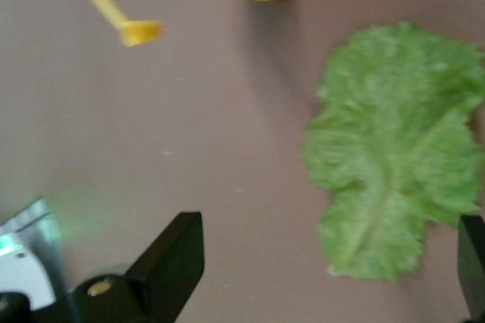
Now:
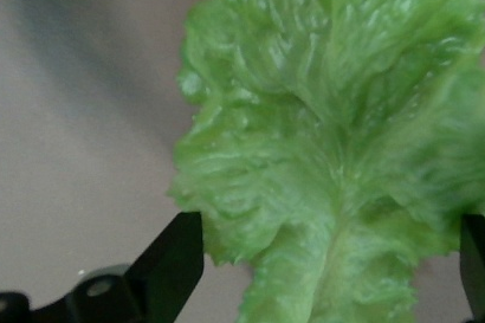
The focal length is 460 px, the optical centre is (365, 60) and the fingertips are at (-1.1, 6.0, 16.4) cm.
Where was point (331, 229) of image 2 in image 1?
[381, 191]
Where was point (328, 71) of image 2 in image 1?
[395, 97]
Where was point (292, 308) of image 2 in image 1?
[348, 233]
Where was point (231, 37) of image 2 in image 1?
[350, 69]
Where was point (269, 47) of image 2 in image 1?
[368, 78]
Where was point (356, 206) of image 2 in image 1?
[398, 182]
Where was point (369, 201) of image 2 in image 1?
[406, 182]
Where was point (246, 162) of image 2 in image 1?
[342, 139]
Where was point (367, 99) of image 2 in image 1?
[413, 117]
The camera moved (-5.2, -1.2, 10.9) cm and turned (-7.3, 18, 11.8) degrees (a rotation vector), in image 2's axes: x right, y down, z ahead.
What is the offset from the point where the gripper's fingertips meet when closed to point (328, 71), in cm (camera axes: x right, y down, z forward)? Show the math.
In image 1: (395, 97)
Lens distortion: small
Corrected for the turn = (395, 97) rotated by (7.3, -18, -11.8) degrees = (250, 47)
Parallax in x = 250 - 328 = -78 px
Pixels from centre = 250 - 365 = -115 px
Depth = (focal length * move right - pixels from centre * move ahead) / parallax = (460 * (-5.2) - (-115) * 10.9) / (-78) = (-2392 - (-1253.5)) / (-78) = -1138.5 / (-78) = 14.6 cm
Right of the camera = (x - centre x) * depth / focal length = (328 - 365) * 14.6 / 460 = -1.2 cm
Down from the camera = (y - centre y) * depth / focal length = (71 - 60) * 14.6 / 460 = 0.3 cm
Offset = (right, down, depth) - fingertips = (-1.2, 0.3, 14.6) - (-1.1, 6.0, 16.4) = (-0.1, -5.7, -1.8) cm
Between the fingers? no
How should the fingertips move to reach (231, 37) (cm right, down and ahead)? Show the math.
In image 1: (350, 69)
Lens distortion: small
Corrected for the turn = (350, 69) rotated by (7.3, -18, -11.8) degrees = (195, 28)
Parallax in x = 195 - 231 = -36 px
Pixels from centre = 195 - 365 = -170 px
Depth = (focal length * move right - pixels from centre * move ahead) / parallax = (460 * (-5.2) - (-170) * 10.9) / (-36) = (-2392 - (-1853)) / (-36) = -539 / (-36) = 15.0 cm
Right of the camera = (x - centre x) * depth / focal length = (231 - 365) * 15.0 / 460 = -4.4 cm
Down from the camera = (y - centre y) * depth / focal length = (37 - 60) * 15.0 / 460 = -0.8 cm
Offset = (right, down, depth) - fingertips = (-4.4, -0.8, 15.0) - (-1.1, 6.0, 16.4) = (-3.3, -6.8, -1.4) cm
Between the fingers? no
